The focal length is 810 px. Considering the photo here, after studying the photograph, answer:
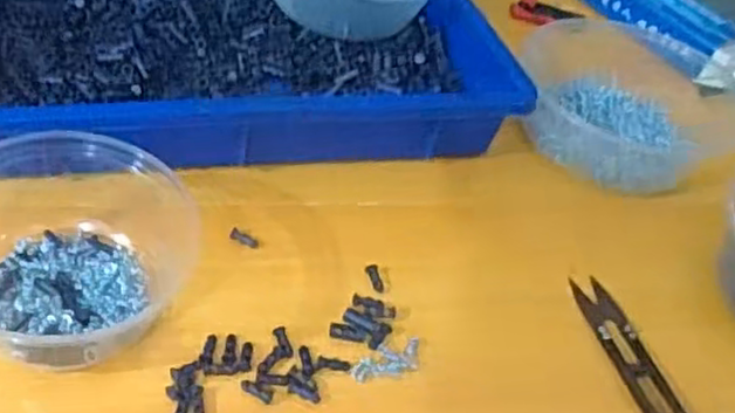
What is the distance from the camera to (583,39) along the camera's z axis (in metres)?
0.689

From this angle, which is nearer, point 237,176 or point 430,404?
point 430,404

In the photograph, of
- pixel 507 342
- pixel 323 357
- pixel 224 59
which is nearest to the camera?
pixel 323 357

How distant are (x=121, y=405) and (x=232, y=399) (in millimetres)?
54

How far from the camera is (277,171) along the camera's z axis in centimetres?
52.2

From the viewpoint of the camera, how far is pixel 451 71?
60.1cm

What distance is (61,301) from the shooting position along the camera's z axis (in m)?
0.399

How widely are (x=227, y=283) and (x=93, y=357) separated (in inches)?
3.60

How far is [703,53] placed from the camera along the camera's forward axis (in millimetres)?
685

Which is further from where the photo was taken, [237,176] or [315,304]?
[237,176]

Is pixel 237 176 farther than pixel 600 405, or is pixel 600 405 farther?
pixel 237 176

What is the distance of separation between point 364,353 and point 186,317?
0.094 metres

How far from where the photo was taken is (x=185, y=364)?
15.76 inches

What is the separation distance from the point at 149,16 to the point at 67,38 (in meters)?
0.064

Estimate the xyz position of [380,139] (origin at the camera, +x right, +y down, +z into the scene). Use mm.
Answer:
(6, -44, 548)

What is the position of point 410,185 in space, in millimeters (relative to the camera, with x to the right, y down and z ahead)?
(24, -14, 534)

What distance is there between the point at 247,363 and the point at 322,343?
0.042 m

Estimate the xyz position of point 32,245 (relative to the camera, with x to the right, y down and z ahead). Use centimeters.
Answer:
(-18.4, 2.2, 42.2)

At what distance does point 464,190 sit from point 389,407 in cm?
17.6

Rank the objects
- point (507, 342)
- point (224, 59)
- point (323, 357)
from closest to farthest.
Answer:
1. point (323, 357)
2. point (507, 342)
3. point (224, 59)

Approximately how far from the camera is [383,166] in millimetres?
545

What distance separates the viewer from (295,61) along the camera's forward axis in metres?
0.591

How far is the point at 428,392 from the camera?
0.431 metres
